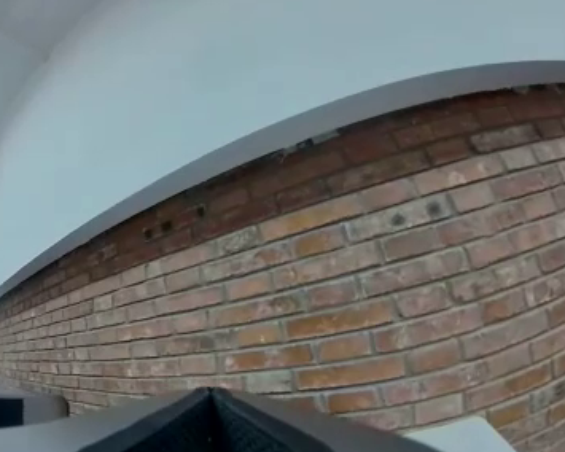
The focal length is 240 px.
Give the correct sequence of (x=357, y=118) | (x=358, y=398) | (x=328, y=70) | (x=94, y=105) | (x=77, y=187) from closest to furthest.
(x=358, y=398) → (x=328, y=70) → (x=357, y=118) → (x=77, y=187) → (x=94, y=105)

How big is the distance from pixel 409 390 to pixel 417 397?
0.024m

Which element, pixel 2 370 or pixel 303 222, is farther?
pixel 2 370

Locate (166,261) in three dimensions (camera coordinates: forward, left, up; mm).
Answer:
(628, 329, -97)

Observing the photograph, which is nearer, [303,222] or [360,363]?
[360,363]

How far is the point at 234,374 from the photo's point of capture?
50.5 centimetres

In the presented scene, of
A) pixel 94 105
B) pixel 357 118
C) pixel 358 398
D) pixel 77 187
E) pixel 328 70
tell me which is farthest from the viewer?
pixel 94 105

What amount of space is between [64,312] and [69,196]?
1.687 ft

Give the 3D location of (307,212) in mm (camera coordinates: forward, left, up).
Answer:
(581, -59, 32)

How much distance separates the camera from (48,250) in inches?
23.70

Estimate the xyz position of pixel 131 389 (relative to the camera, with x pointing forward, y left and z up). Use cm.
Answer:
(54.1, 45.3, -51.2)

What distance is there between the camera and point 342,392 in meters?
0.456

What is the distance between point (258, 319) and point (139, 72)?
86.1cm

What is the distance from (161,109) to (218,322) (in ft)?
1.951

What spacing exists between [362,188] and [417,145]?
17.6 cm

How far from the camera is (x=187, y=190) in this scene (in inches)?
26.42

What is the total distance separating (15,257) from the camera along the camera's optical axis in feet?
2.161

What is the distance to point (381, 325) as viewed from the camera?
1.589 ft

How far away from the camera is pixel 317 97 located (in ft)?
1.601

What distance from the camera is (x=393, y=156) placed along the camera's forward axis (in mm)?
574

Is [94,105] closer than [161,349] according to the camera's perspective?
No

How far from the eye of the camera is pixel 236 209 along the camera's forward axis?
62.1 cm

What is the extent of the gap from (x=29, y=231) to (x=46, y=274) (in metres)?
0.249
